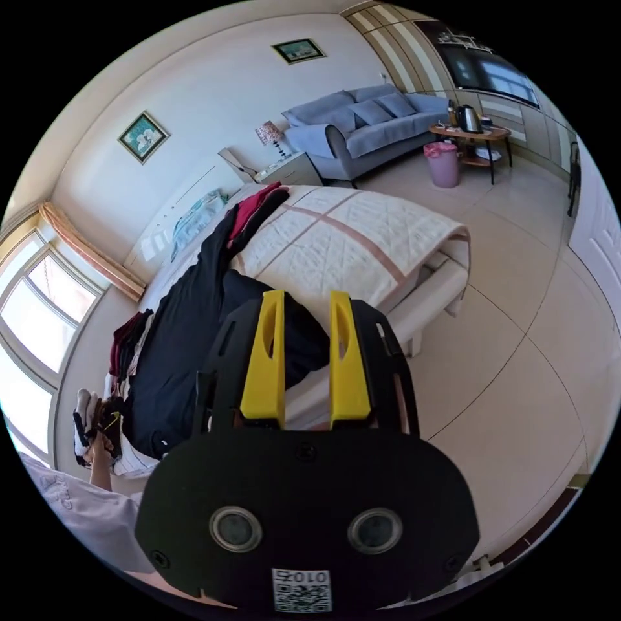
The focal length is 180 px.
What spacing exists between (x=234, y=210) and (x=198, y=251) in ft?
1.757

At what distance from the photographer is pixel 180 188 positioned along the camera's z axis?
158.5cm

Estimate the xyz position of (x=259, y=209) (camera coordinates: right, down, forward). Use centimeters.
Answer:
(-15.8, -33.1, 49.5)

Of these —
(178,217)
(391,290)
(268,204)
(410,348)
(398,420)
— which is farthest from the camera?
(178,217)

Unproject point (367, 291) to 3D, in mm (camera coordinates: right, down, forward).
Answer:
(74, -32, 229)

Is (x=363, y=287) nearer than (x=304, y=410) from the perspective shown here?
Yes

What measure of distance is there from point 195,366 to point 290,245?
30.4 centimetres

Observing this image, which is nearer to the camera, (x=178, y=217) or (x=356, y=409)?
(x=356, y=409)

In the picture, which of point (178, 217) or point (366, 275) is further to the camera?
point (178, 217)

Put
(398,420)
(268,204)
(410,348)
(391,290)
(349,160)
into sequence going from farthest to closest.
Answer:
(349,160) → (410,348) → (268,204) → (391,290) → (398,420)

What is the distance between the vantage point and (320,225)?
30.5cm

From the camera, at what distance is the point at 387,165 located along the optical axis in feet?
5.226

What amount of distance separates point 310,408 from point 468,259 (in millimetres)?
432

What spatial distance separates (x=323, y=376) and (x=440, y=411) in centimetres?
61.4

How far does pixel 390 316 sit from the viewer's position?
308mm

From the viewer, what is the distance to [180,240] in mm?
1618

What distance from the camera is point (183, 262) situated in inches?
43.21

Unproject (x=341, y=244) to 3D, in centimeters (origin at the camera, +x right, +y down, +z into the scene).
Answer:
(4.7, -10.5, 25.4)

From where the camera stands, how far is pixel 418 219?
221 millimetres

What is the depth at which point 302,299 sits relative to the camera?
0.812 ft

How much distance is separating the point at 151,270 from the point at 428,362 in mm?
3216

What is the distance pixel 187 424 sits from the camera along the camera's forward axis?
0.925 ft

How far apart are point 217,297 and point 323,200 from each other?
33.1cm
